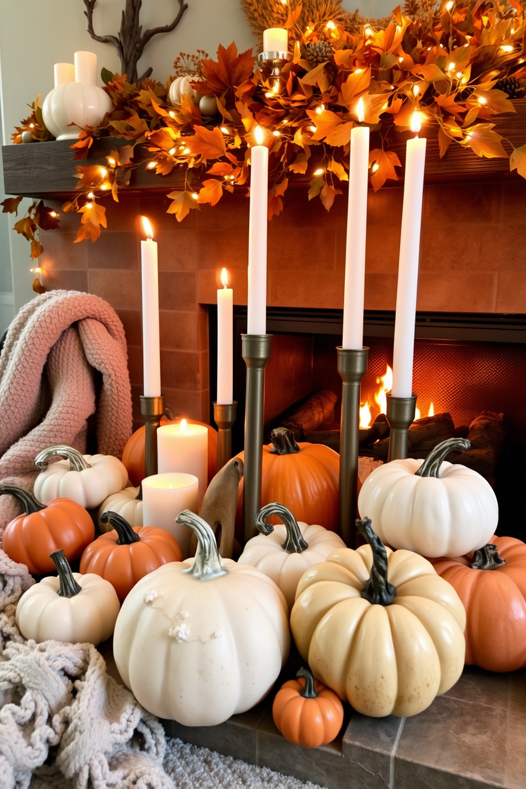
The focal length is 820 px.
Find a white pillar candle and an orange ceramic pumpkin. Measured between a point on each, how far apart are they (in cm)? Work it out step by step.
White pillar candle: at (408, 263), depth ≈ 82.5 cm
Orange ceramic pumpkin: at (297, 480), depth ≈ 93.4 cm
Difference in the image plane ≈ 25.2 cm
Depth difference = 93.4 - 82.5 = 10.9 cm
Straight-line distance = √(difference in the image plane² + depth difference²) = √(25.2² + 10.9²) = 27.5 cm
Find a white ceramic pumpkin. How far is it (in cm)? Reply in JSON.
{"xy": [202, 636], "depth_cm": 67.9}
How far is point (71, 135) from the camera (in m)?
1.204
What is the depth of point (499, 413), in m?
1.277
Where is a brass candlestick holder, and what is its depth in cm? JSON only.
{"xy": [254, 426], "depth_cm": 86.6}
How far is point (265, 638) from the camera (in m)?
0.698
